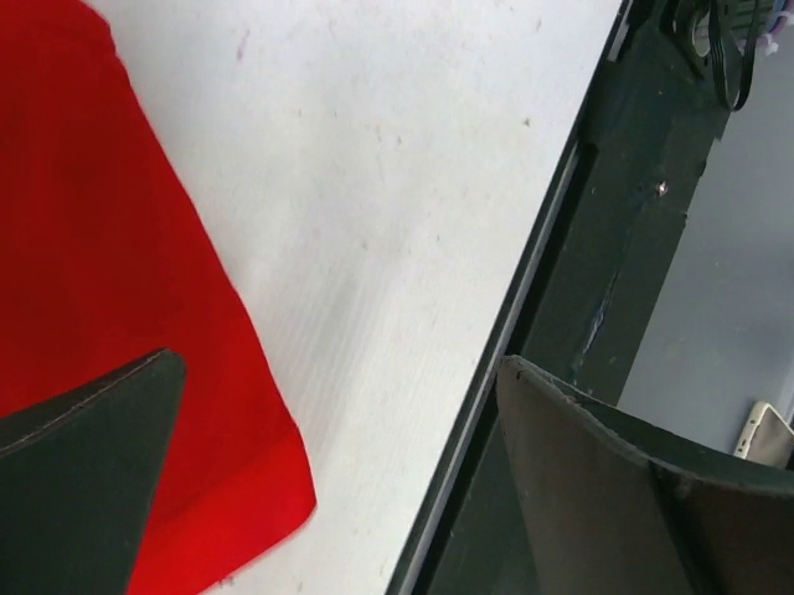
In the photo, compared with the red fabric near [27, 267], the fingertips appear lower.
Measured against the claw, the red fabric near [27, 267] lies left.
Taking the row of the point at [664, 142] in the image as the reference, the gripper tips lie below it.
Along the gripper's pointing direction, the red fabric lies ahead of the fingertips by 33 millimeters.
